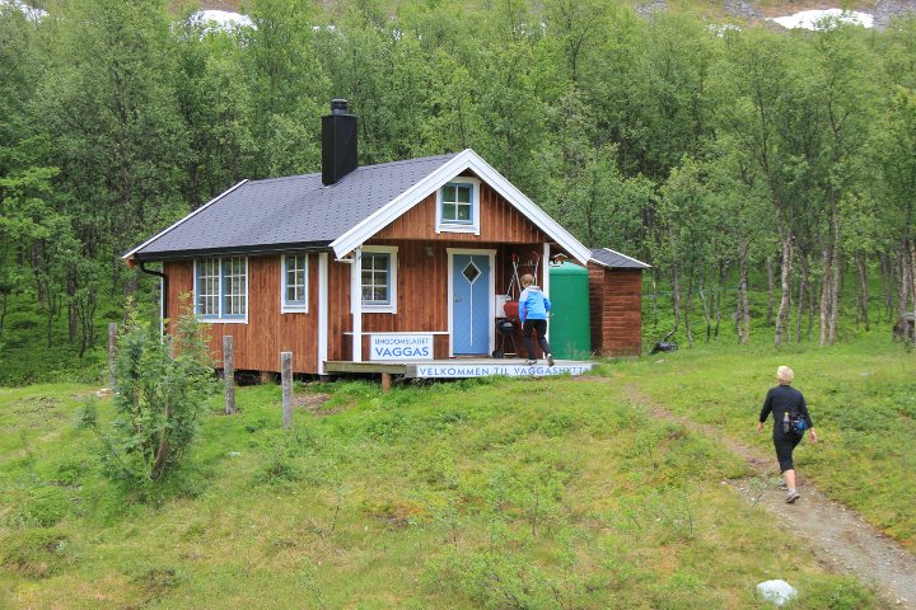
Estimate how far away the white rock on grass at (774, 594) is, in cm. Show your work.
Opposite edges: (758, 583), (794, 598)
Actual span ≈ 36.2 cm
Span in the image = √((794 − 758)² + (598 − 583)²) = 39 px
Focal length ≈ 1070 px
Distance from the camera = focal length × actual span / span in the image = 1070 × 36.2 / 39 = 993.2 cm
